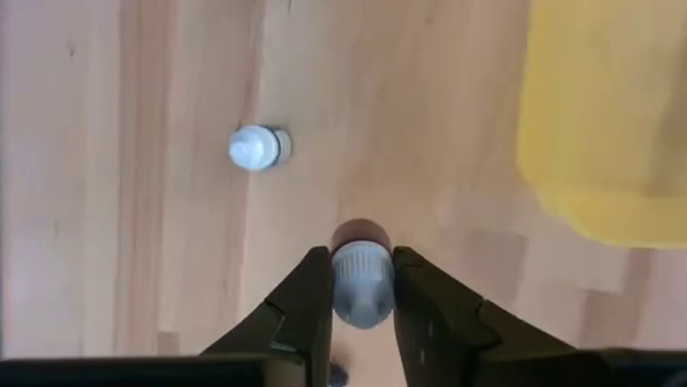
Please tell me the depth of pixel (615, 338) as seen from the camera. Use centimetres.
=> Close to 19.7 centimetres.
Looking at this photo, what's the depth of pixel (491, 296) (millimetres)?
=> It's roughly 200 millimetres from the lens.
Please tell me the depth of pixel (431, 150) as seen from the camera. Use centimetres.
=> Roughly 19.4 centimetres.
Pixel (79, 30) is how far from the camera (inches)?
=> Approximately 8.0 inches.
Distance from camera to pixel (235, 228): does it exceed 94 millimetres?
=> yes
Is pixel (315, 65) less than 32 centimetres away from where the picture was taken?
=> yes
